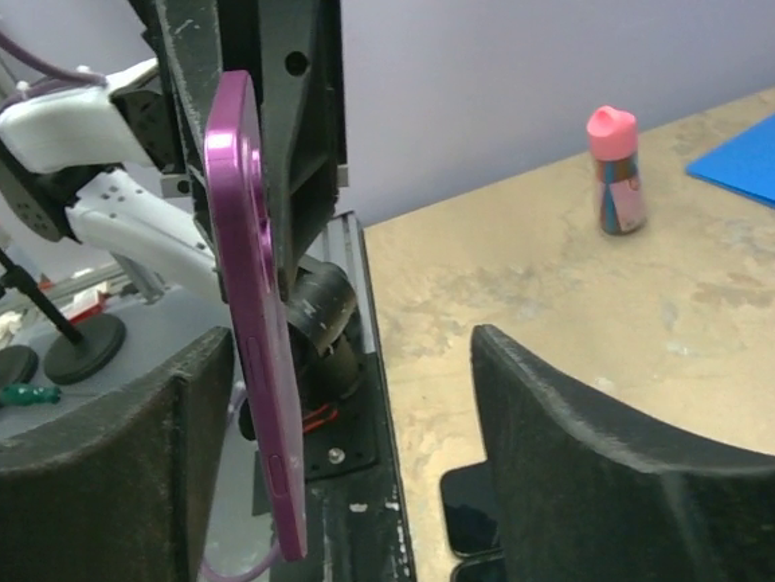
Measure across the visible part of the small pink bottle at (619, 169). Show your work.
Physical size ~ 4.0 cm
Endpoints: (595, 172), (639, 168)
Size in the image = sqrt((639 - 595)**2 + (172 - 168)**2) = 44 px
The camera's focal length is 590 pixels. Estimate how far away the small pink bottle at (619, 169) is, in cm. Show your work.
Depth = focal length * physical size / size in the image = 590 * 4.0 / 44 = 53.6 cm
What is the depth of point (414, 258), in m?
0.689
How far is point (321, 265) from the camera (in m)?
0.496
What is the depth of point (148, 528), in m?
0.087
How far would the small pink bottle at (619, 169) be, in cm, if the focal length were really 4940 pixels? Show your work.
Depth = focal length * physical size / size in the image = 4940 * 4.0 / 44 = 449.1 cm
